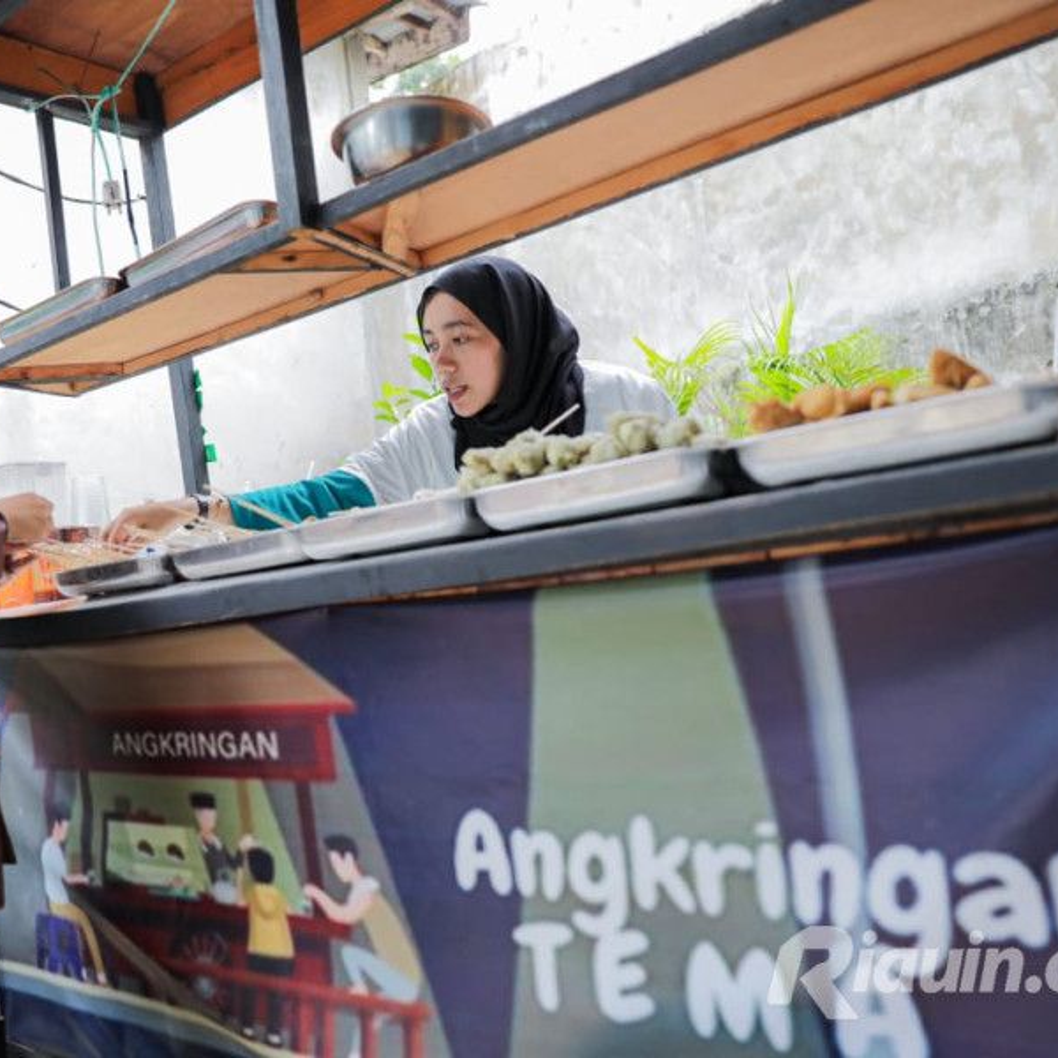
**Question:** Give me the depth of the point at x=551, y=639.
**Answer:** 1.58 m

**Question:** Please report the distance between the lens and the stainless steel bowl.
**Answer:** 2.14 m

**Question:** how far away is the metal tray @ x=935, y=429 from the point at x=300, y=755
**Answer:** 0.89 m

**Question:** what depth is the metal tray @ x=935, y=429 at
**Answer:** 1.36 m

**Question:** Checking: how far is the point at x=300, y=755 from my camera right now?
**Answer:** 1.80 m

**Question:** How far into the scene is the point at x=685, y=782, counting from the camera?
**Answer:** 1.50 m

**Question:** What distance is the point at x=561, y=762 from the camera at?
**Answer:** 1.57 m

